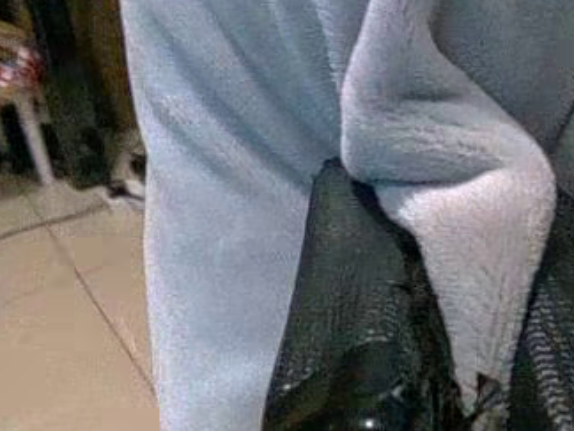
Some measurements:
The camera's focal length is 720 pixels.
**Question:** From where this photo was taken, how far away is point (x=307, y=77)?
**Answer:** about 9.0 cm

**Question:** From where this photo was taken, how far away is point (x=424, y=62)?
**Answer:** about 7.4 cm

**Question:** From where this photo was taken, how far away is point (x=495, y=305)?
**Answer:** about 6.2 cm

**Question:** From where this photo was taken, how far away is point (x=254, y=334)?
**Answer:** about 11.1 cm

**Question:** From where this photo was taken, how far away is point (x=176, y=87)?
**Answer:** about 10.8 cm

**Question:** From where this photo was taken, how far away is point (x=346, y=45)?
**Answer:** about 8.1 cm

